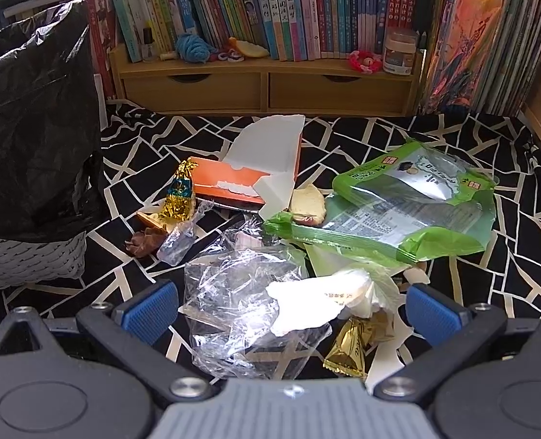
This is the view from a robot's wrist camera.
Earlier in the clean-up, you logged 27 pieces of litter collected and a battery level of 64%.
### The spot at pixel (216, 66) or the spot at pixel (264, 388): which one is nearer the camera?
spot at pixel (264, 388)

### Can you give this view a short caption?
A robot gripper reaches toward a heap of crumpled wrappers and packaging, with a row of books behind.

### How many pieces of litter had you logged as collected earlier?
I had logged 27 pieces of litter as collected.

### Is the spot at pixel (50, 102) located more distant from the camera compared to the point at pixel (400, 52)?
No.

### Please report the distance between the lens and the spot at pixel (352, 95). Give it in mm. Leave out the unit.
538

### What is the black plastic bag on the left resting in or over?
The black plastic bag is over a light grey, woven-looking basket.

### i need the depth for the spot at pixel (337, 10)
Give it in mm. Leave out the unit.
477

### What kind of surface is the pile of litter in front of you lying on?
It's lying on a black fabric with a pattern of pale, angular lines.

